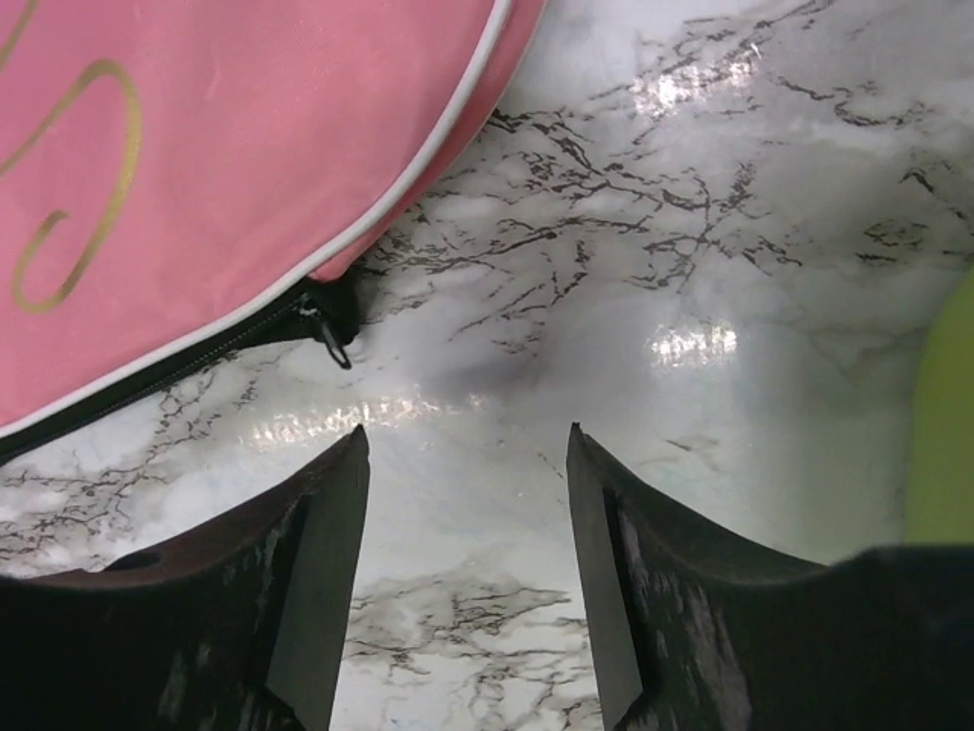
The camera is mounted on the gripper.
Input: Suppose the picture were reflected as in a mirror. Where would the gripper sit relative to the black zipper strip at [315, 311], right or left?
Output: left
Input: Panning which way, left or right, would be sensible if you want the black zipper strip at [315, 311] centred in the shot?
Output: left
